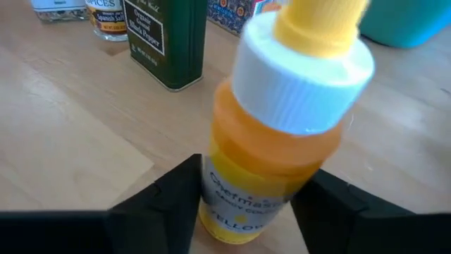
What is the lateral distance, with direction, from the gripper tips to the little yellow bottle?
0.002 m right

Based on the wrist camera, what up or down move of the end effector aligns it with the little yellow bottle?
0.044 m up

